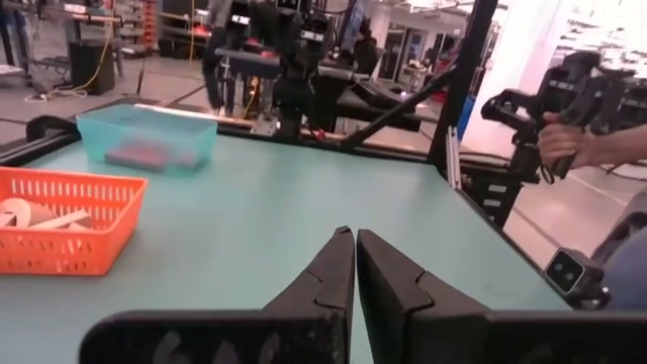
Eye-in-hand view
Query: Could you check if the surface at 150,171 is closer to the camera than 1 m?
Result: Yes.
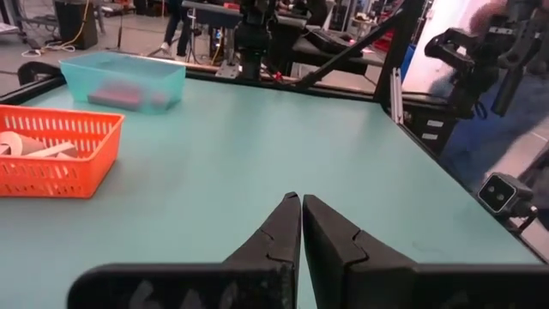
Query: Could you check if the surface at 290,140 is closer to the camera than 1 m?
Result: Yes.
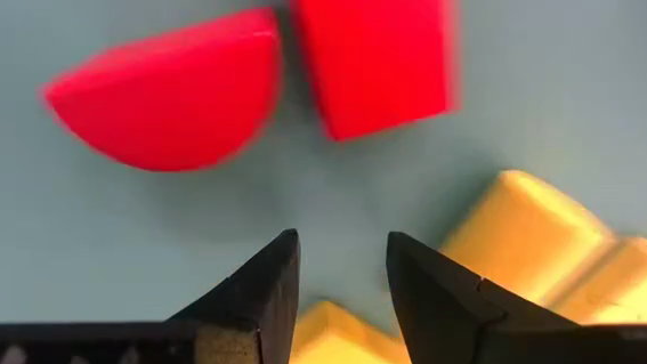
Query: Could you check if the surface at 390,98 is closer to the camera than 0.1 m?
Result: Yes.
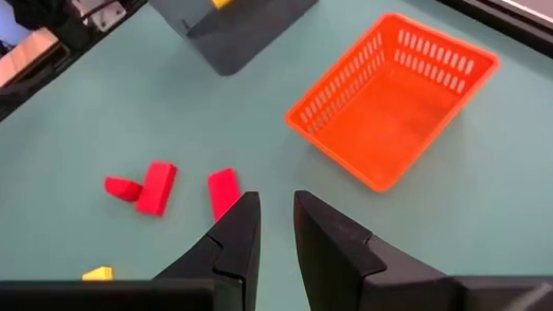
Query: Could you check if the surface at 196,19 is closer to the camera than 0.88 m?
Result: Yes.
